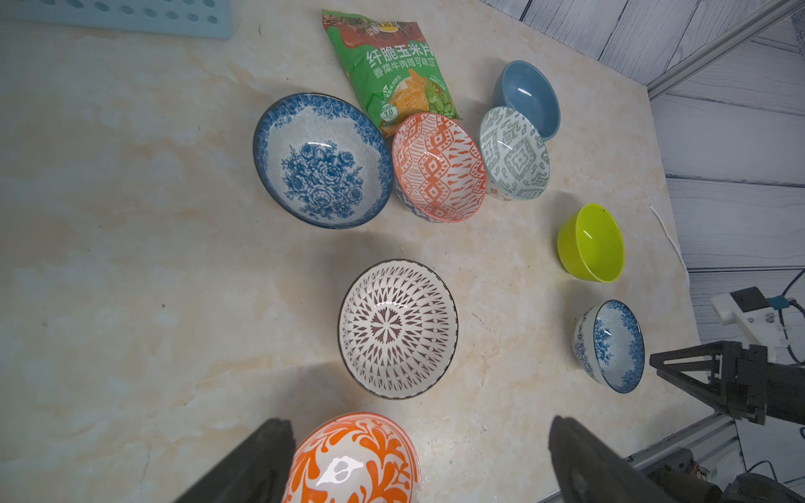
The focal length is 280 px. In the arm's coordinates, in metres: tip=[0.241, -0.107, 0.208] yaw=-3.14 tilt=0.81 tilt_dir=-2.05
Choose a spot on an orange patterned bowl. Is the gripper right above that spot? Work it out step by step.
Orange patterned bowl: pixel (440, 170)
Going straight down, the gripper lands at: (317, 363)
Offset right in the picture ≈ 0.127 m
Offset up in the picture ≈ 0.208 m
Picture right, in the arm's axes = (cos(yaw), sin(yaw)) = (cos(-3.14), sin(-3.14)) = (-1.000, -0.002)
Picture up, in the arm's axes = (-sin(yaw), cos(yaw)) = (0.002, -1.000)
Move = offset right × picture right + offset up × picture up = 0.127 × (-1.000, -0.002) + 0.208 × (0.002, -1.000) = (-0.127, -0.208) m
Target = tip + move = (0.241, -0.107) + (-0.127, -0.208) = (0.114, -0.315) m
Distance to move = √((-0.127)² + (-0.208)²) = 0.244 m
Lined up (within 0.02 m)? 0.244 ≥ 0.02, so no
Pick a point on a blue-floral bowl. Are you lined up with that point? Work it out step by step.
Blue-floral bowl: pixel (323, 158)
Going straight down, the gripper lands at: (317, 363)
Offset right in the picture ≈ -0.010 m (measured in the arm's xy plane; from this camera angle, the point appears right of the landing spot)
Offset up in the picture ≈ 0.194 m
Picture right, in the arm's axes = (cos(yaw), sin(yaw)) = (cos(-3.14), sin(-3.14)) = (-1.000, -0.002)
Picture up, in the arm's axes = (-sin(yaw), cos(yaw)) = (0.002, -1.000)
Move = offset right × picture right + offset up × picture up = -0.010 × (-1.000, -0.002) + 0.194 × (0.002, -1.000) = (0.010, -0.194) m
Target = tip + move = (0.241, -0.107) + (0.010, -0.194) = (0.251, -0.301) m
Distance to move = √(0.010² + (-0.194)²) = 0.194 m
Lined up (within 0.02 m)? 0.194 ≥ 0.02, so no
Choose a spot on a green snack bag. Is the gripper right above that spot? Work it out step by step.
Green snack bag: pixel (384, 53)
Going straight down, the gripper lands at: (317, 363)
Offset right in the picture ≈ 0.042 m
Offset up in the picture ≈ 0.310 m
Picture right, in the arm's axes = (cos(yaw), sin(yaw)) = (cos(-3.14), sin(-3.14)) = (-1.000, -0.002)
Picture up, in the arm's axes = (-sin(yaw), cos(yaw)) = (0.002, -1.000)
Move = offset right × picture right + offset up × picture up = 0.042 × (-1.000, -0.002) + 0.310 × (0.002, -1.000) = (-0.041, -0.310) m
Target = tip + move = (0.241, -0.107) + (-0.041, -0.310) = (0.200, -0.417) m
Distance to move = √((-0.041)² + (-0.310)²) = 0.313 m
Lined up (within 0.02 m)? 0.313 ≥ 0.02, so no
